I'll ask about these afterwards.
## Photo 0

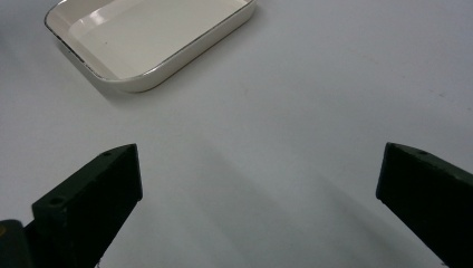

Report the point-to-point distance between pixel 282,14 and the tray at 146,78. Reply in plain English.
It comes to 12.6 centimetres.
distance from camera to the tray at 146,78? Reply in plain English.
15.8 centimetres, roughly.
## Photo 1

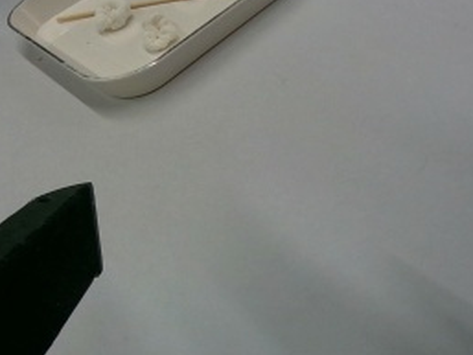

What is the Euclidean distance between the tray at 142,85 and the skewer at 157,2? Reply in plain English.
It's about 9.4 centimetres.
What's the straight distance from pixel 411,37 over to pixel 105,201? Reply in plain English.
It comes to 16.1 centimetres.
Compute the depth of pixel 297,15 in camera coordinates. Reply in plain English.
22.3 centimetres, roughly.
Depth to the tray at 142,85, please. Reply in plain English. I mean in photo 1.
I'd say 19.9 centimetres.
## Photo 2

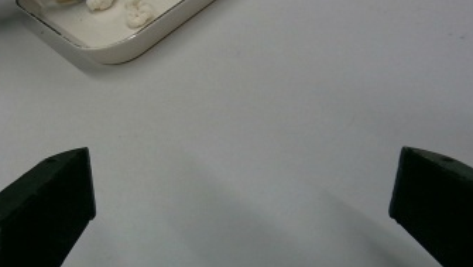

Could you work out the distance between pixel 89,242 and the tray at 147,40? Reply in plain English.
About 12.3 centimetres apart.
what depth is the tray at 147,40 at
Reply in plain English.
I'd say 18.8 centimetres.
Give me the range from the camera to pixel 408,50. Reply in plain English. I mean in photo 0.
The camera is 16.6 centimetres from pixel 408,50.
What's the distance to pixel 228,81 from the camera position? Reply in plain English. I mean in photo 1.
I'd estimate 20.0 centimetres.
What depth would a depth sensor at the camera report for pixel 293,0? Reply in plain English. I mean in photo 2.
Somewhere near 20.9 centimetres.
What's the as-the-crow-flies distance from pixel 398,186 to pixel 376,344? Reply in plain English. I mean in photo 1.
Roughly 5.6 centimetres in a straight line.
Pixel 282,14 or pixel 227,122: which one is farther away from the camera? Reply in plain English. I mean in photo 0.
Pixel 282,14 lies farther out.
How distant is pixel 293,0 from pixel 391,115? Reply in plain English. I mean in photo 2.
It's about 10.9 centimetres.
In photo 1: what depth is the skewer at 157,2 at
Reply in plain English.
Its depth is about 26.2 centimetres.
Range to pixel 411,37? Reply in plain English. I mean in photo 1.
Pixel 411,37 sits about 18.9 centimetres away.
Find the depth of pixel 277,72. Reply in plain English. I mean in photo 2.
The camera is 17.0 centimetres from pixel 277,72.
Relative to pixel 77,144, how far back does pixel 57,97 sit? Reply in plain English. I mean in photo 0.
It's 2.6 centimetres farther away.
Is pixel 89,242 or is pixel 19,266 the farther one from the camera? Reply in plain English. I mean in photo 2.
I'd go with pixel 89,242.
